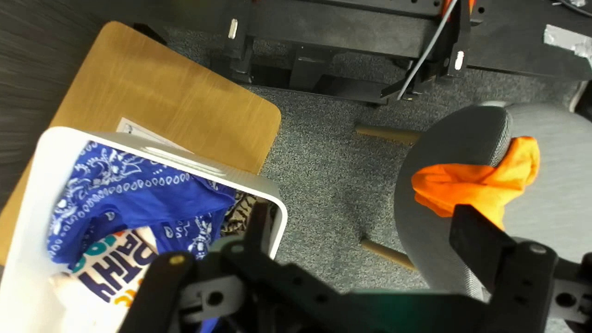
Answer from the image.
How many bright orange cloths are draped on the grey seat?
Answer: There is one bright orange cloth on the grey seat.
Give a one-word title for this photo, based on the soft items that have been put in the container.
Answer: Laundry
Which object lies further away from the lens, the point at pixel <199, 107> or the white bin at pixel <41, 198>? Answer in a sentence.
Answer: The more distant is the point at pixel <199, 107>.
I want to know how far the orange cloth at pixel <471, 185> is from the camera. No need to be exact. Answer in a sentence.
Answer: The camera is 17 in from the orange cloth at pixel <471, 185>.
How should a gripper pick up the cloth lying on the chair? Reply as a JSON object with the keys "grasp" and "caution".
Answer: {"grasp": "pinch a raised fold of the fabric and lift straight up", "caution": "avoid pinching the chair's upholstery along with the cloth"}
